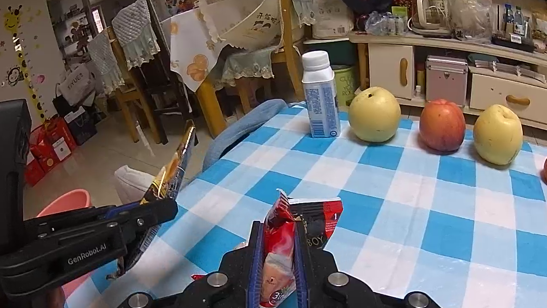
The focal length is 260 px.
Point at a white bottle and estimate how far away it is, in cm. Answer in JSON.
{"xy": [319, 96], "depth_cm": 37.9}
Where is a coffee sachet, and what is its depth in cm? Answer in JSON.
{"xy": [177, 159], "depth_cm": 20.8}
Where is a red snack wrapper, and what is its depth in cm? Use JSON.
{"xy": [280, 244], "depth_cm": 12.2}
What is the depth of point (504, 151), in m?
0.245
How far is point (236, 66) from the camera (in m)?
1.468
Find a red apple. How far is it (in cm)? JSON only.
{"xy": [442, 126], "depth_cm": 29.8}
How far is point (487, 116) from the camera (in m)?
0.262
